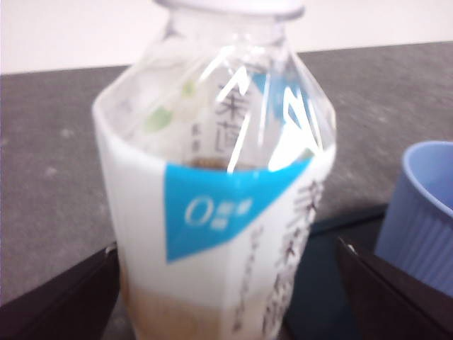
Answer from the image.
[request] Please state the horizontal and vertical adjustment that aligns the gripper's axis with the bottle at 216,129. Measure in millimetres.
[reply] Left: 12 millimetres, up: 20 millimetres.
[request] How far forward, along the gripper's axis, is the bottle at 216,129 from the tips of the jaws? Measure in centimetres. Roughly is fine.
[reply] 11 centimetres.
